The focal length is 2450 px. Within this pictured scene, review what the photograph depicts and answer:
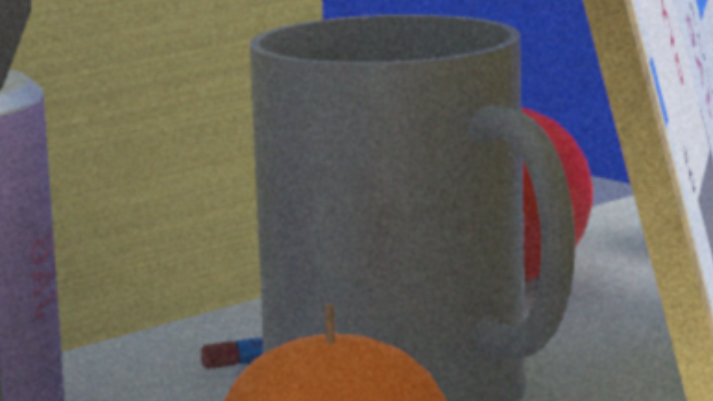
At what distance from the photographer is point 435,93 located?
0.73 meters

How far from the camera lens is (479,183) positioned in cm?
74.0

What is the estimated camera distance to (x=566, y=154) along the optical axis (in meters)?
0.88

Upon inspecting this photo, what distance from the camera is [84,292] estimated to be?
1.17 m

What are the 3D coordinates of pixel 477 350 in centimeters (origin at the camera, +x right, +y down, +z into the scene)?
(3.7, 4.6, 75.2)

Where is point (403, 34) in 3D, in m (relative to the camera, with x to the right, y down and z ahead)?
(0.015, -0.054, 0.801)

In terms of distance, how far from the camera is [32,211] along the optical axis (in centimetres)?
73.1

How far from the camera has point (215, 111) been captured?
1.21 meters

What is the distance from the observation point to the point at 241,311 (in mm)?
881

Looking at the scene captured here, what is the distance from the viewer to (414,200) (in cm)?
73.2

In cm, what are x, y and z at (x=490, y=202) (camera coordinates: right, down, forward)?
(4.1, 0.1, 74.5)

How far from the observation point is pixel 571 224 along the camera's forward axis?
0.72 meters
